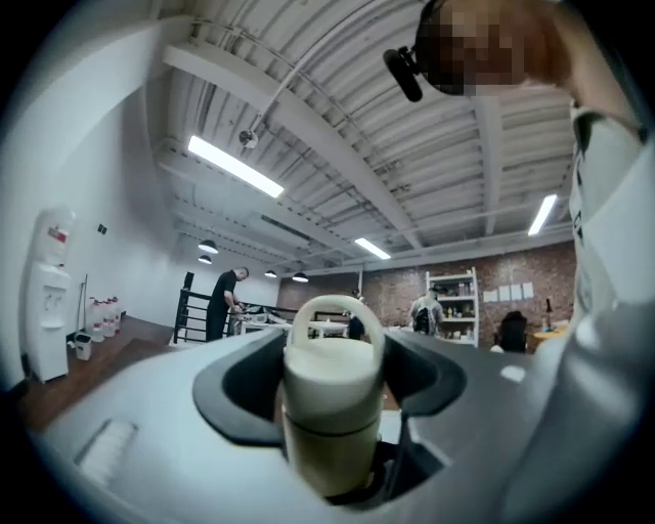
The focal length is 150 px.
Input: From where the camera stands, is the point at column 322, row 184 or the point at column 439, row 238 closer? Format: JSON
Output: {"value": "point at column 322, row 184"}
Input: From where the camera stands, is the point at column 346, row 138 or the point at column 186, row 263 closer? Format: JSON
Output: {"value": "point at column 346, row 138"}
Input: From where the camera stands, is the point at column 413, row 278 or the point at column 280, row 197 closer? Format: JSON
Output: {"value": "point at column 280, row 197"}
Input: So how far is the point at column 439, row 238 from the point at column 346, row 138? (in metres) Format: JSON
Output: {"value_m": 3.23}
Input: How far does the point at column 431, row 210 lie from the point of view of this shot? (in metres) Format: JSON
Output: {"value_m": 2.52}
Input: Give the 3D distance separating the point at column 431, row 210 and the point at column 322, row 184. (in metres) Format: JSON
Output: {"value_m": 2.05}
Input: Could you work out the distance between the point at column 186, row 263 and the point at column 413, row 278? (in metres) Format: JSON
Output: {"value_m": 7.42}
